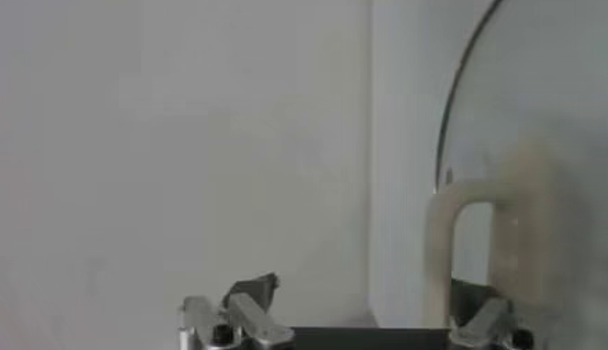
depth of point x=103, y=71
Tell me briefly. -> 18.6 inches from the camera.
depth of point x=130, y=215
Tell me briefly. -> 20.2 inches from the camera.
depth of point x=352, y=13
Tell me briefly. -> 18.8 inches from the camera.
